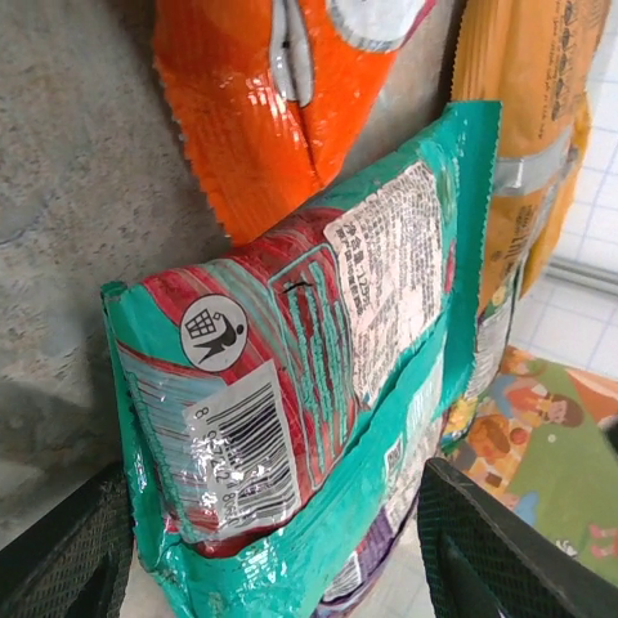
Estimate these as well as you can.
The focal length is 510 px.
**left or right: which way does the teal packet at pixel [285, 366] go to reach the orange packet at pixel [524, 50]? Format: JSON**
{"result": "right"}

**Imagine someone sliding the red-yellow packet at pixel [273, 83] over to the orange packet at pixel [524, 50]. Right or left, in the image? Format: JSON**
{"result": "right"}

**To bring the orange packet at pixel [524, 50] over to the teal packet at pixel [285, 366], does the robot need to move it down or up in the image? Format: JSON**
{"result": "down"}

